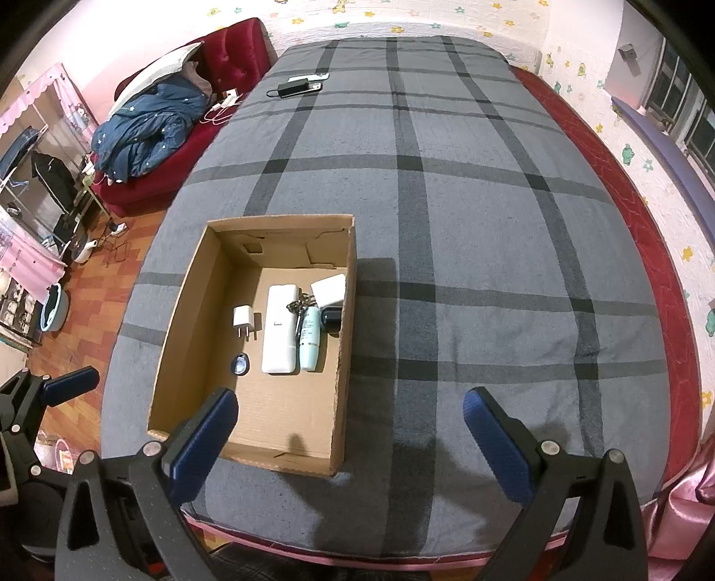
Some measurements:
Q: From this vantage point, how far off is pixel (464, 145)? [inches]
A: The z-distance from the camera to pixel (464, 145) is 21.2 inches.
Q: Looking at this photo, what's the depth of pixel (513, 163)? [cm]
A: The estimated depth of pixel (513, 163) from the camera is 50.2 centimeters.
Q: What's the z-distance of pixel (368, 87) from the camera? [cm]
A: The camera sees pixel (368, 87) at a depth of 71.5 centimeters.
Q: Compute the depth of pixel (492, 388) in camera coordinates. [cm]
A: Pixel (492, 388) has a depth from the camera of 33.5 centimeters.
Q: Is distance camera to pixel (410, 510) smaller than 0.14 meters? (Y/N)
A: N
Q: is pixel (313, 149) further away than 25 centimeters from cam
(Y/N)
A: Y
